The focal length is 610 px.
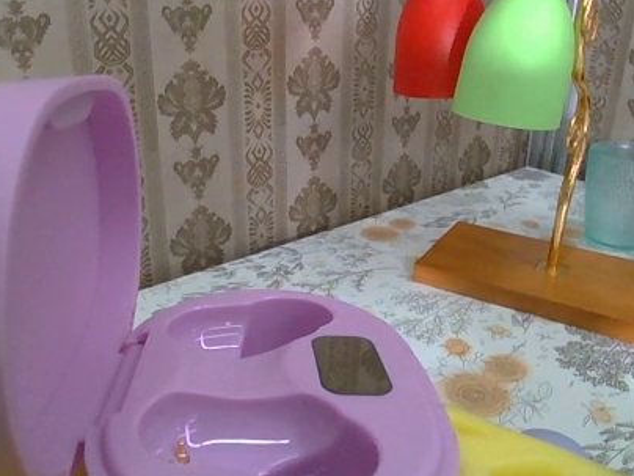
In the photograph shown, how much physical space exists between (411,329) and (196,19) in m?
0.32

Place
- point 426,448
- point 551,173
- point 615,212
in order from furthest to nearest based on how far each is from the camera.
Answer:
point 551,173, point 615,212, point 426,448

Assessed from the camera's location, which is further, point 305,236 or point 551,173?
point 551,173

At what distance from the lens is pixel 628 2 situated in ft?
2.62

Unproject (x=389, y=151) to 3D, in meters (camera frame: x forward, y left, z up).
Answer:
(0.729, -0.085, 0.103)

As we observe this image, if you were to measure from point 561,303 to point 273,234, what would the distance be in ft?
0.94

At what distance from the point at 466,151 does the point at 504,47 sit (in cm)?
38.9

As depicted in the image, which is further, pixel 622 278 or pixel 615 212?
pixel 615 212

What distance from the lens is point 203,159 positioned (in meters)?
0.57

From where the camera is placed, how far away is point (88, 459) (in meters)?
0.06

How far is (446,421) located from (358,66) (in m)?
0.62

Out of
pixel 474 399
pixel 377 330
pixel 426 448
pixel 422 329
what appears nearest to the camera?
pixel 426 448

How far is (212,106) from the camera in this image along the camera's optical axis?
1.817 feet

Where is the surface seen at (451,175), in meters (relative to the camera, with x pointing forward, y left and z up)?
(0.823, -0.176, 0.084)

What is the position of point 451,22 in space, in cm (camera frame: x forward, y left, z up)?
(50.0, -10.8, 17.5)

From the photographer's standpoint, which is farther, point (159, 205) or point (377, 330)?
point (159, 205)

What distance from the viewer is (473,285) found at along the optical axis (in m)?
0.55

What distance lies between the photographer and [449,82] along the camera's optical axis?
51.4 centimetres

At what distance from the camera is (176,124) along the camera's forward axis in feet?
1.76

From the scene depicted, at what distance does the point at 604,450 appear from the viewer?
0.39m

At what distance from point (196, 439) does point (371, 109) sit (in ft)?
2.12

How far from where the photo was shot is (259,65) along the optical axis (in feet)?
1.88

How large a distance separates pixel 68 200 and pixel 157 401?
3.0 centimetres
